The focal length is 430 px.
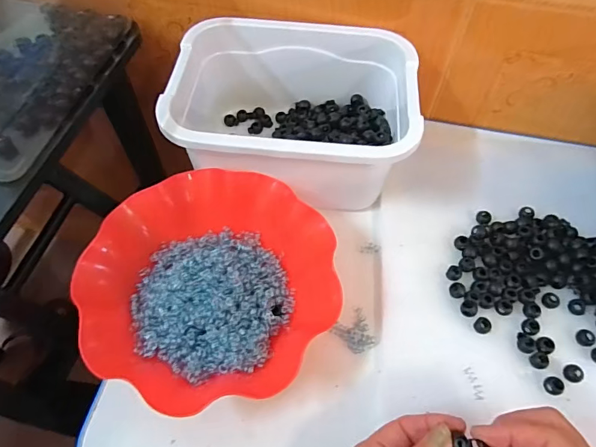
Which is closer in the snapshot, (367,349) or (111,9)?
(367,349)

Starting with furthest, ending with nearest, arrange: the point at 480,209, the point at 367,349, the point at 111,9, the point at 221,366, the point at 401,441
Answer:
the point at 111,9, the point at 480,209, the point at 367,349, the point at 221,366, the point at 401,441

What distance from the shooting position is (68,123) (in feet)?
1.406

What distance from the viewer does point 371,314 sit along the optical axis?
42.7cm

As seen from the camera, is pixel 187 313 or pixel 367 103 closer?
pixel 187 313

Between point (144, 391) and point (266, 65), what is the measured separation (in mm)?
384

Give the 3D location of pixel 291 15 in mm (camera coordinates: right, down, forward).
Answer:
(-8, -241, 497)

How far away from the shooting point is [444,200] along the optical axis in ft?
1.609

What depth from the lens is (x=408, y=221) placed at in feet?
1.563

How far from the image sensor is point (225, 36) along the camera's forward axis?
488 millimetres

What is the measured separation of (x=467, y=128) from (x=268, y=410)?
1.398ft

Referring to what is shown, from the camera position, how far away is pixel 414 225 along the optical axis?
18.63 inches

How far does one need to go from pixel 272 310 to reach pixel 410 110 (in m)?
0.235

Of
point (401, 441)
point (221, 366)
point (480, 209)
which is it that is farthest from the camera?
point (480, 209)

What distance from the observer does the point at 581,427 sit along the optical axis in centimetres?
36.8

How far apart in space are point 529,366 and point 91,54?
0.543m

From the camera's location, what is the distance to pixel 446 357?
15.47 inches

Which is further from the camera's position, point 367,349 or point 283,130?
point 283,130

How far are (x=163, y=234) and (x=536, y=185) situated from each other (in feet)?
1.395

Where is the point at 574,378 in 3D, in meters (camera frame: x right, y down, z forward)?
(0.247, 0.138, 0.382)

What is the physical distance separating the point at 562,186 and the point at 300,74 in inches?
13.31

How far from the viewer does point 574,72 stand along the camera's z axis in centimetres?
48.1

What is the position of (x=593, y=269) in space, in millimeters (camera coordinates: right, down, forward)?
(296, 46, 428)
